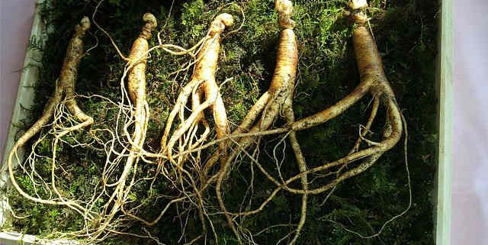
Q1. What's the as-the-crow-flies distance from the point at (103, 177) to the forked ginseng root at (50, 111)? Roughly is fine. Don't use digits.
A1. one hundred seven millimetres

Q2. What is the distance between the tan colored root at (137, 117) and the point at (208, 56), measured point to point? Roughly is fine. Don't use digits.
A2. one hundred nine millimetres

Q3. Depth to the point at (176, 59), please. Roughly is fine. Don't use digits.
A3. eight hundred fifty-three millimetres

